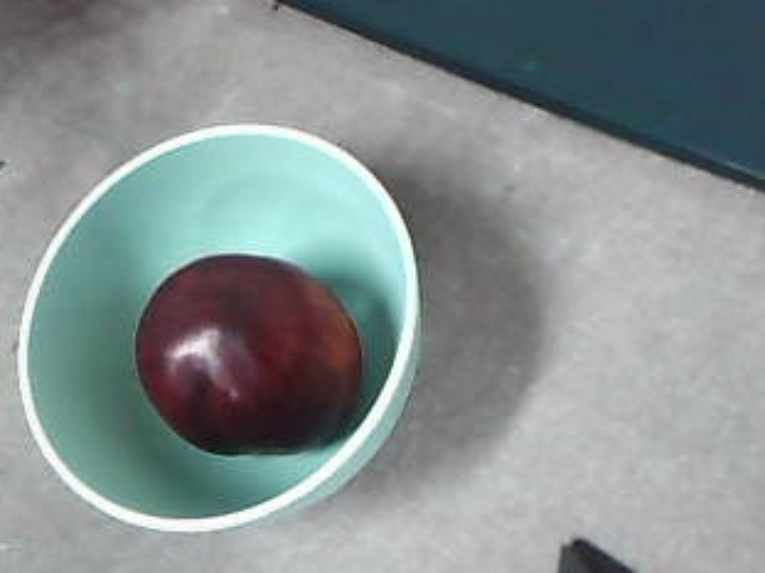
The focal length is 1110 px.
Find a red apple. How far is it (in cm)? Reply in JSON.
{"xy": [247, 343], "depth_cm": 29.5}
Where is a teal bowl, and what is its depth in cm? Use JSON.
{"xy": [234, 188], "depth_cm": 34.3}
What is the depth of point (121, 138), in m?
0.410
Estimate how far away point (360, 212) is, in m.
0.322
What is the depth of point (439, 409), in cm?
33.0
